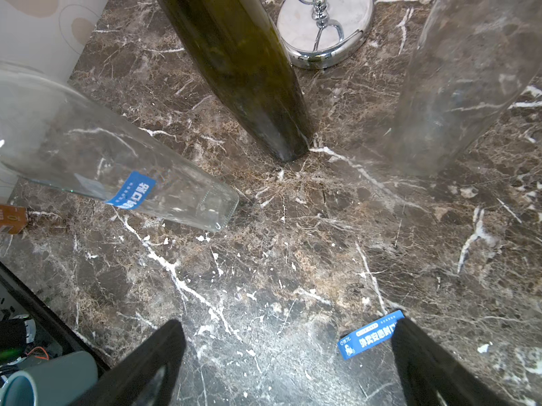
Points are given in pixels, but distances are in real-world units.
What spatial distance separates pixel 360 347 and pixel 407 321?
0.645 feet

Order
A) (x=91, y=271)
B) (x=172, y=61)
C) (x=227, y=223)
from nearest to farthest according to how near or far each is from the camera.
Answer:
(x=227, y=223)
(x=91, y=271)
(x=172, y=61)

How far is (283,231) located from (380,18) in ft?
1.036

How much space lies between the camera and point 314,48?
323mm

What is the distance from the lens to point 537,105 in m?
0.228

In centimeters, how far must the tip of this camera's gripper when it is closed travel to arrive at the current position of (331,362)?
20.6

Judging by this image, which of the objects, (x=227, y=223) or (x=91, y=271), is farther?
(x=91, y=271)

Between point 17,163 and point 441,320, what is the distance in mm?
353

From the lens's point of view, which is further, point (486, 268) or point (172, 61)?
point (172, 61)

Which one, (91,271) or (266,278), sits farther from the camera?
(91,271)

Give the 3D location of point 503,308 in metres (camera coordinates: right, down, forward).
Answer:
(0.229, 0.097, 0.207)

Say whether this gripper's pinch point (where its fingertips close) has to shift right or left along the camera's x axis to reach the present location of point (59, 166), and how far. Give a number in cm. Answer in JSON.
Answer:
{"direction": "left", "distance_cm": 13.4}

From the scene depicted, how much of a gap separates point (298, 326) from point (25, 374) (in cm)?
34.0

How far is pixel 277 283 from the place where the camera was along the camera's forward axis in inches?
11.53

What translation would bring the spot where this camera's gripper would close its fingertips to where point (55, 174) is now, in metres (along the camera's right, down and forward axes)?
(-0.137, -0.066, 0.052)

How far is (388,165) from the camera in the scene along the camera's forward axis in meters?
0.272

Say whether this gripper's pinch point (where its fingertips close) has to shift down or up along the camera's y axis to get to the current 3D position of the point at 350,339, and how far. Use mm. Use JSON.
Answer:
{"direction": "down", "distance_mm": 93}

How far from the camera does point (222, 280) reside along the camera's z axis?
32.1 centimetres

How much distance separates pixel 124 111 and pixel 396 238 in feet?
1.709

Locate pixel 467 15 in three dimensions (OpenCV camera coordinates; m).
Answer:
(0.104, -0.092, 0.112)

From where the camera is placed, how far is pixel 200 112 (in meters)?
0.397

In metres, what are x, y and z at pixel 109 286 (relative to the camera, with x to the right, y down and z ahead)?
(-0.259, 0.126, 0.390)

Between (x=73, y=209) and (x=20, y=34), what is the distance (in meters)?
0.385

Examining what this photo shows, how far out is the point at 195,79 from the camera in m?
0.417

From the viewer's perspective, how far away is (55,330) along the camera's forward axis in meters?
0.410

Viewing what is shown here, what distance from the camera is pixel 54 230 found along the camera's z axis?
46.6 cm

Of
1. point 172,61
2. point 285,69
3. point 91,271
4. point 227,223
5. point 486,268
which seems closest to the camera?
point 285,69
